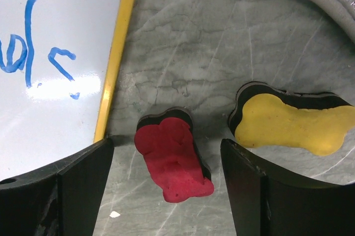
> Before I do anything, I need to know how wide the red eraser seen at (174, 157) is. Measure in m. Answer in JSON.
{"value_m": 0.03}
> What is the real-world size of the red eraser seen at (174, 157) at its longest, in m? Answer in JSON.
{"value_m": 0.06}
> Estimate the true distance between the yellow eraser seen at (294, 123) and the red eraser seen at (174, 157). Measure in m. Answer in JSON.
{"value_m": 0.07}
